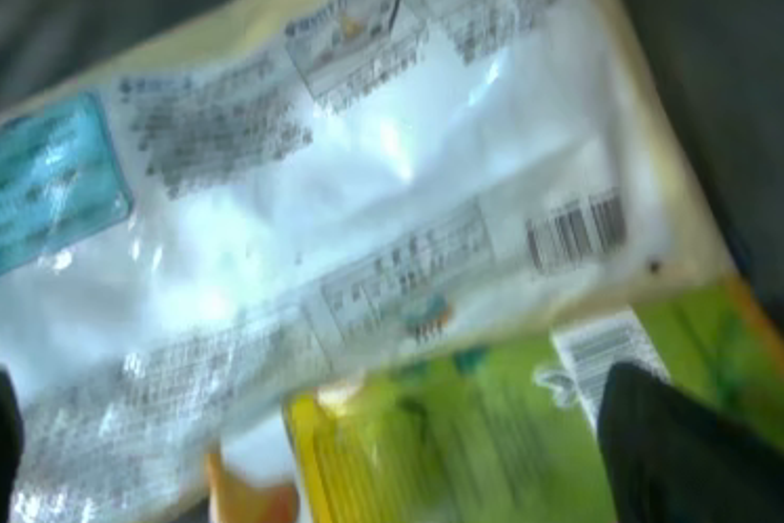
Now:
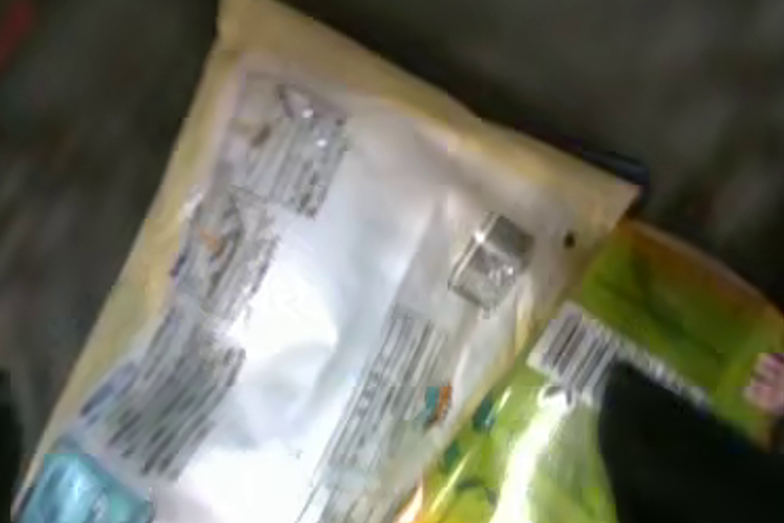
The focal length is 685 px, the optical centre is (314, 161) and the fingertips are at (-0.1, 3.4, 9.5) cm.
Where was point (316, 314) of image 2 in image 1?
[403, 151]
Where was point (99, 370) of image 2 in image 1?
[157, 65]
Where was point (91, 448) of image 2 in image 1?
[111, 120]
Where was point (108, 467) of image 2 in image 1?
[117, 145]
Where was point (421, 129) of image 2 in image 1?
[610, 61]
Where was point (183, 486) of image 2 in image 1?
[177, 209]
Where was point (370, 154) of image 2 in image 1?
[556, 45]
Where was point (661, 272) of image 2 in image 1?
[743, 338]
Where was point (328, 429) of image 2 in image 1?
[341, 259]
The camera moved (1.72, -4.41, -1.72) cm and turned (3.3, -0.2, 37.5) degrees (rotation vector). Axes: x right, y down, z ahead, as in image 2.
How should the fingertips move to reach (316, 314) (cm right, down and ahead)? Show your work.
Match in image 1: (403, 151)
Lens distortion: small
Corrected for the turn = (403, 151) rotated by (-3.3, 0.2, -37.5) degrees = (393, 135)
Parallax in y = 135 - 314 = -179 px
Pixels from centre = 135 - 161 = -26 px
Depth = (focal length * move down - pixels from centre * move ahead) / parallax = (685 * (-4.41) - (-26) * (-1.72)) / (-179) = (-3020.85 - 44.72) / (-179) = -3065.57 / (-179) = 17.1 cm
Right of the camera = (x - centre x) * depth / focal length = (316 - 314) * 17.1 / 685 = 0.0 cm
Down from the camera = (y - centre y) * depth / focal length = (314 - 161) * 17.1 / 685 = 3.8 cm
Offset = (right, down, depth) - fingertips = (0.0, 3.8, 17.1) - (-0.1, 3.4, 9.5) = (0.1, 0.4, 7.6) cm
Is that point where the fingertips would close? no
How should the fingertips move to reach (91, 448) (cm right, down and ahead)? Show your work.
Match in image 1: (111, 120)
Lens distortion: small
Corrected for the turn = (111, 120) rotated by (-3.3, 0.2, -37.5) degrees = (142, 288)
Parallax in y = 288 - 448 = -160 px
Pixels from centre = 288 - 161 = 127 px
Depth = (focal length * move down - pixels from centre * move ahead) / parallax = (685 * (-4.41) - 127 * (-1.72)) / (-160) = (-3020.85 - (-218.44)) / (-160) = -2802.41 / (-160) = 17.5 cm
Right of the camera = (x - centre x) * depth / focal length = (91 - 314) * 17.5 / 685 = -5.7 cm
Down from the camera = (y - centre y) * depth / focal length = (448 - 161) * 17.5 / 685 = 7.3 cm
Offset = (right, down, depth) - fingertips = (-5.7, 7.3, 17.5) - (-0.1, 3.4, 9.5) = (-5.6, 3.9, 8.0) cm
Is that point where the fingertips would close? no
